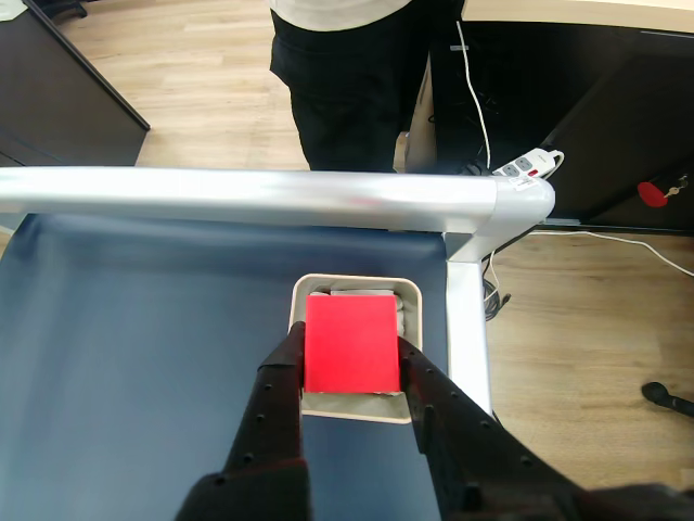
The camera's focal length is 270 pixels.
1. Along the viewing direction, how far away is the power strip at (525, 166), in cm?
That's 58.0 centimetres.
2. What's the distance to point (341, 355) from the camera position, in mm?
Close to 113 millimetres.
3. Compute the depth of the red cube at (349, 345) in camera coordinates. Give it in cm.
I'd say 11.4 centimetres.
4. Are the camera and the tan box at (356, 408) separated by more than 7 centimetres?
yes
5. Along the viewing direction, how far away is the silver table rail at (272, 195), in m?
It's about 0.162 metres away.
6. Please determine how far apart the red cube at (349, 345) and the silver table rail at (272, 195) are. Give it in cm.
About 10.0 centimetres, straight-line.
